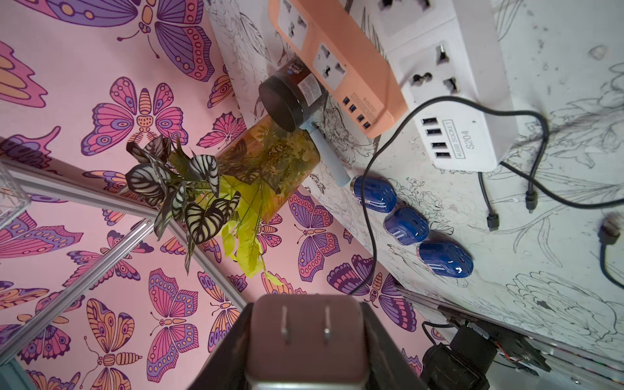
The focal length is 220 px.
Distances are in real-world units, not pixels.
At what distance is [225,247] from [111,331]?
2.018ft

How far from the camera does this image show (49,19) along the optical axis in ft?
0.93

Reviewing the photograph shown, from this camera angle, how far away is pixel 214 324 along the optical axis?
27.91 inches

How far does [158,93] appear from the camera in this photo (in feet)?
1.53

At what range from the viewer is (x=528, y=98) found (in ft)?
0.46

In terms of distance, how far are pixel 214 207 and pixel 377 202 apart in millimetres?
240

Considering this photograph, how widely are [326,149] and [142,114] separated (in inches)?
16.05

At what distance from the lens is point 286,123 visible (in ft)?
0.98

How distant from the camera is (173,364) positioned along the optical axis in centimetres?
67.8

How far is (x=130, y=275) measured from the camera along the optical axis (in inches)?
28.29

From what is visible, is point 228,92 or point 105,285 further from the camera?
point 105,285

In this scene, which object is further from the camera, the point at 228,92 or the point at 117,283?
the point at 117,283

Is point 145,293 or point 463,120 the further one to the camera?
point 145,293

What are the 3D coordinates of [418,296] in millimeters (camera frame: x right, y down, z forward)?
(325, 285, 633)

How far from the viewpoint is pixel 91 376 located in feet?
2.15

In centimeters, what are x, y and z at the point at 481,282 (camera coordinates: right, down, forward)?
(26.5, 12.9, 33.1)

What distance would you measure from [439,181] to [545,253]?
11.1 centimetres
